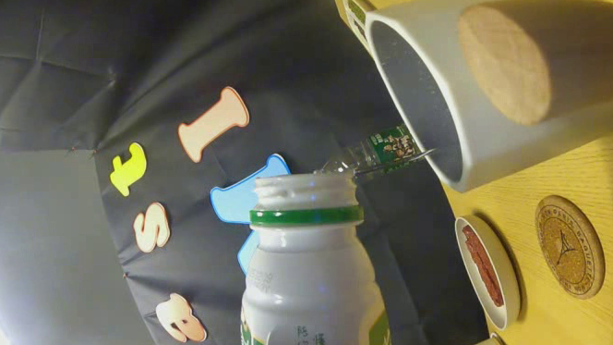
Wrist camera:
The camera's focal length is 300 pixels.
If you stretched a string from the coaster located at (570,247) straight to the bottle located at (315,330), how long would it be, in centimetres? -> 19.7 cm or so.
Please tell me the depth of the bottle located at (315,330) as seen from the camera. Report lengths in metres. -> Maybe 0.079 m.
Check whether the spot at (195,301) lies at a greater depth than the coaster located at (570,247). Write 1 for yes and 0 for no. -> 1
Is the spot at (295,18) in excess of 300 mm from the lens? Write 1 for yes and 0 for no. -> 1
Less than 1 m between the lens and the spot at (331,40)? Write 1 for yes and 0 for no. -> 1
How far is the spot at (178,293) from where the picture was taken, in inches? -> The depth is 32.7 in.
